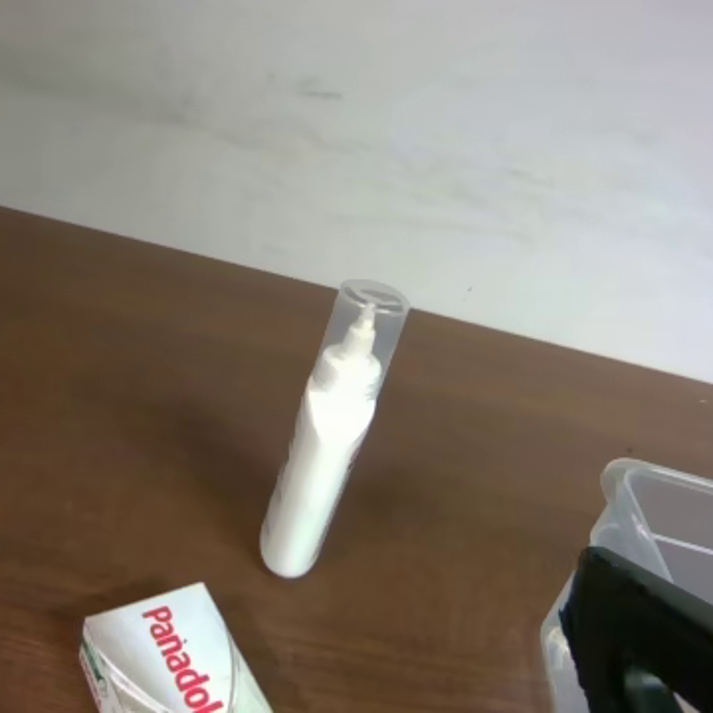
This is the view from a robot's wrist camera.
Am I to the right of the white spray bottle located at (x=369, y=313), meaning I should slide left?
A) Yes
B) No
B) No
what's the forward distance to the white spray bottle located at (x=369, y=313) from the fingertips along the gripper's pointing direction
A) 16.9 centimeters
B) 35.6 centimeters
C) 11.6 centimeters
D) 24.5 centimeters
A) 16.9 centimeters
